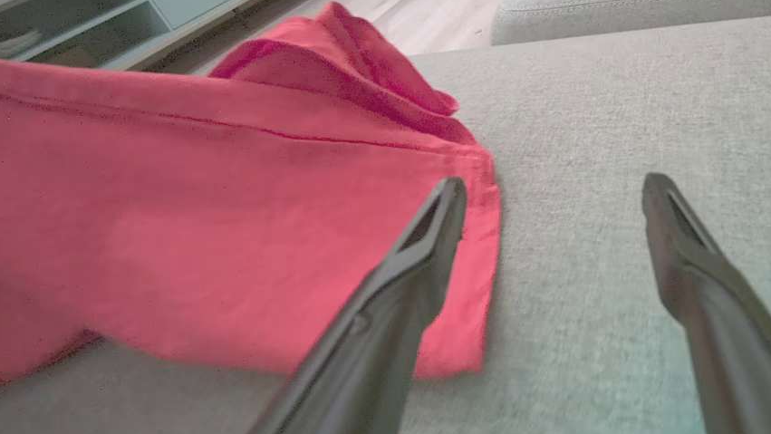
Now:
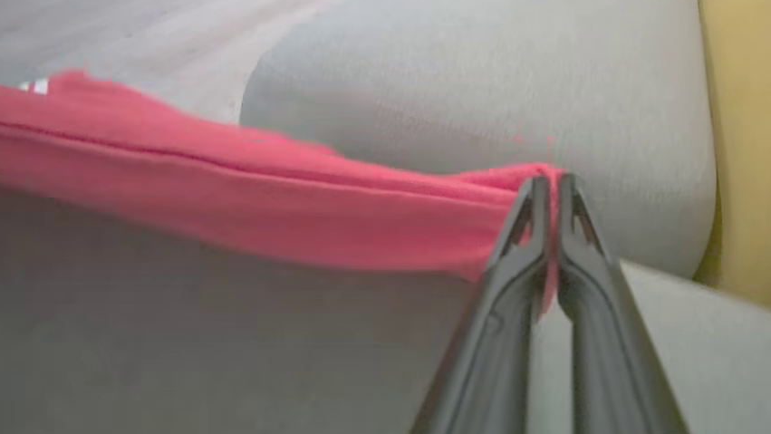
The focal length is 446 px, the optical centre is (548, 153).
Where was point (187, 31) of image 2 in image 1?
hidden
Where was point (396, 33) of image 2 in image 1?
out of view
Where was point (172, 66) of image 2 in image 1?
hidden
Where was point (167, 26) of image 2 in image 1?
hidden
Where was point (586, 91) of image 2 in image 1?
out of view
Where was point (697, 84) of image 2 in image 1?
out of view
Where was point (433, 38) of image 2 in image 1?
out of view
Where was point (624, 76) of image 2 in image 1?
out of view
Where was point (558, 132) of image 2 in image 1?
out of view
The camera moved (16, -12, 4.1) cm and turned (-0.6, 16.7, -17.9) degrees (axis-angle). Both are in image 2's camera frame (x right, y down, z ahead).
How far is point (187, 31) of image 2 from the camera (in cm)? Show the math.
In image 1: hidden, so can't triangulate
Depth ≈ 109.7 cm
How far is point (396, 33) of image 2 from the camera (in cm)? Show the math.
In image 1: out of view, so can't triangulate
Depth ≈ 53.4 cm
